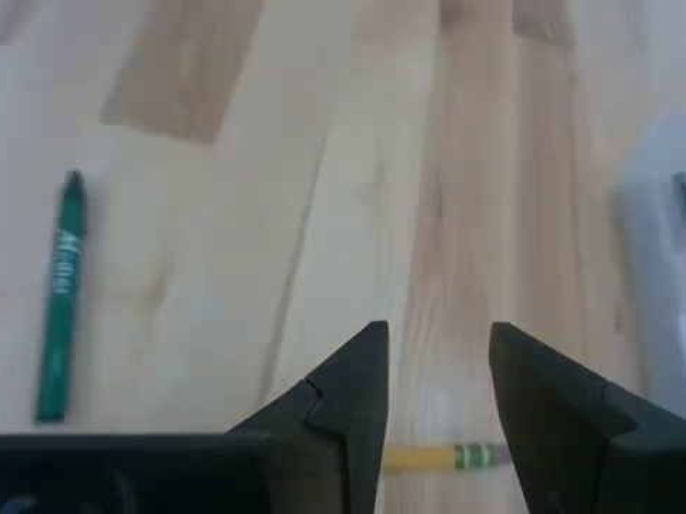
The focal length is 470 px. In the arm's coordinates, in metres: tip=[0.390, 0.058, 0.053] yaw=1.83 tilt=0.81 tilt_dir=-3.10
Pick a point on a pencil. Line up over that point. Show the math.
Pencil: pixel (439, 457)
Where the gripper would land: (386, 385)
Error right in the picture: about 0.018 m
Error up in the picture: about -0.023 m
Picture right, in the arm's axes = (cos(yaw), sin(yaw)) = (cos(1.83), sin(1.83)) = (-0.256, 0.967)
Picture up, in the arm's axes = (-sin(yaw), cos(yaw)) = (-0.967, -0.256)
Move = error right * picture right + error up * picture up = 0.018 * (-0.256, 0.967) + (-0.023) * (-0.967, -0.256) = (0.018, 0.023) m
Goal = tip + move = (0.390, 0.058) + (0.018, 0.023) = (0.408, 0.081) m
Distance to move = sqrt(0.018^2 + 0.023^2) = 0.029 m
Lined up already (within 0.02 m)? 0.029 >= 0.02, so no
